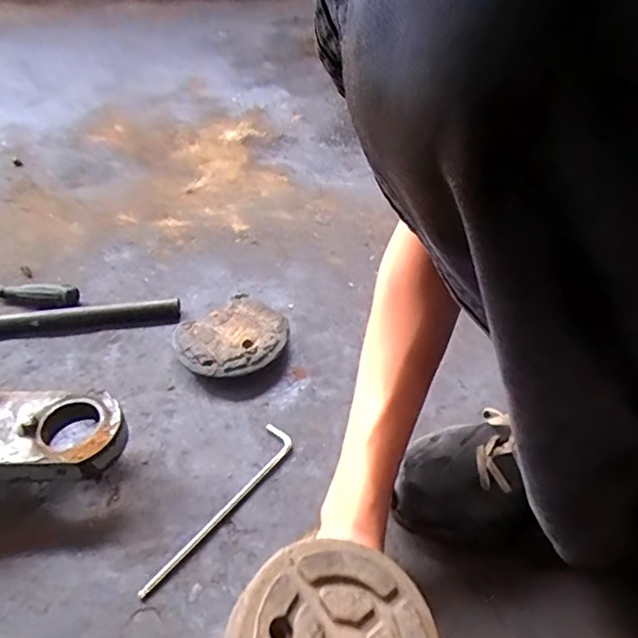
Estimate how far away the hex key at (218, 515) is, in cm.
48.0
